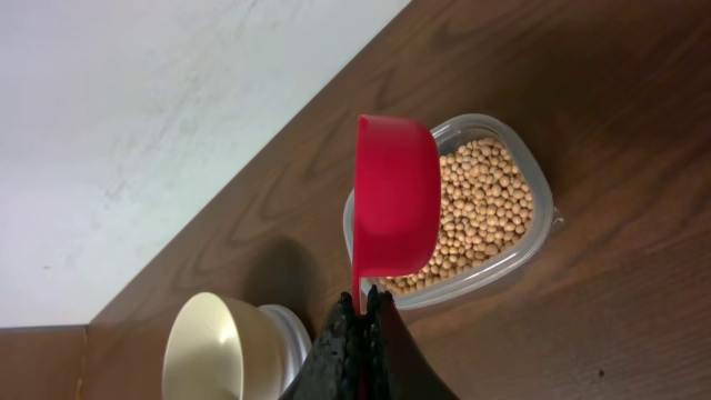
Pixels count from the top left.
the red scoop near column 394, row 211 z distance from camera: 91 mm.
Distance (the spot at pixel column 321, row 22, the red scoop near column 394, row 211): 389 mm.
farther object (the spot at pixel column 444, row 269 | the spot at pixel column 321, row 22): The spot at pixel column 321, row 22.
point-to-point distance the spot at pixel column 379, row 222–the spot at pixel column 72, row 188: 615 mm.
the spot at pixel column 28, row 285 ↔ the spot at pixel column 444, row 269 distance: 878 mm.
